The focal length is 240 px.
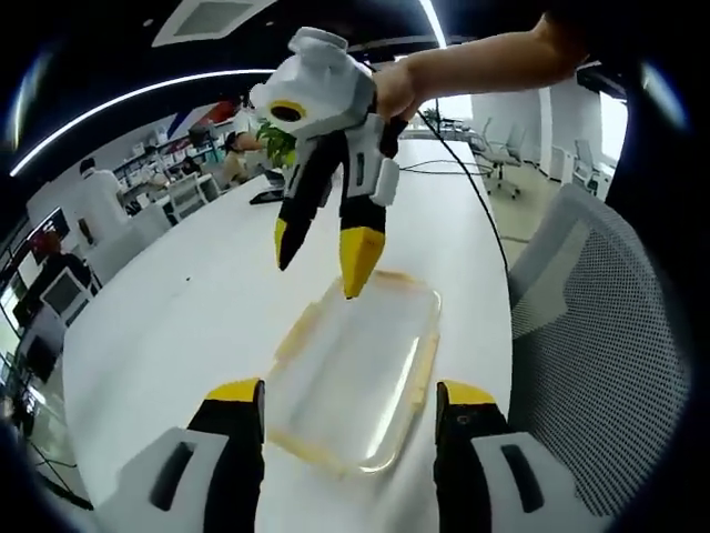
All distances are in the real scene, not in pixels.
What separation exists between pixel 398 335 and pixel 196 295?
0.37m

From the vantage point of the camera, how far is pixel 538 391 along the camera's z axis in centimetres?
17.4

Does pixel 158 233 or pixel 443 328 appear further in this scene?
pixel 158 233

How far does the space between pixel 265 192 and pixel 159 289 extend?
0.53 metres

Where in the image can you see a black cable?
(469, 177)

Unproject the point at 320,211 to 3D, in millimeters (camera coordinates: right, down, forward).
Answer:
(-81, -159, 577)

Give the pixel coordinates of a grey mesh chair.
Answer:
(605, 334)

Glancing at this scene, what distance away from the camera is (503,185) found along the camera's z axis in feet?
8.38

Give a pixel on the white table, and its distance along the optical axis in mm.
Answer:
(178, 321), 324 mm

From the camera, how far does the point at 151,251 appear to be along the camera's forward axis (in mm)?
651

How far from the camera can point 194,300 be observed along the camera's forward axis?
365 millimetres

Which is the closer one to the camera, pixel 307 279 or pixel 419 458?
pixel 419 458

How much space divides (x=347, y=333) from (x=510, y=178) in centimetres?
401.7

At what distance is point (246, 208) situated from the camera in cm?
74.1

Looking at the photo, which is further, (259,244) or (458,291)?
(259,244)

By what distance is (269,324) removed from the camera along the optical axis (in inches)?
11.65

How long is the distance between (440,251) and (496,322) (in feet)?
0.54

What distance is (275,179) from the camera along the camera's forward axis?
0.86m

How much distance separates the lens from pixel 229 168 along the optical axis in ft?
7.12

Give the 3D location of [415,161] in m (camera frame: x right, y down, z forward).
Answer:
(0.275, -0.489, 0.910)

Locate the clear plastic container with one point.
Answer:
(357, 365)
